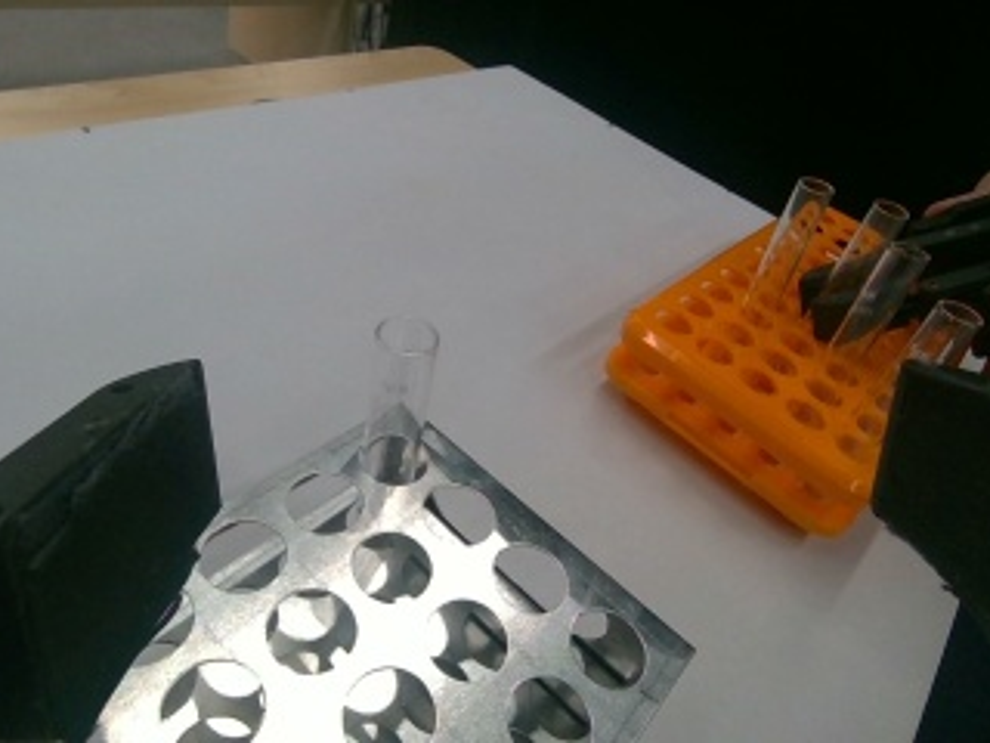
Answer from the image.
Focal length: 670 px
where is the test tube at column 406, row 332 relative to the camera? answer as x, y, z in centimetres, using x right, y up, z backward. (-1.5, 0.9, -15.7)
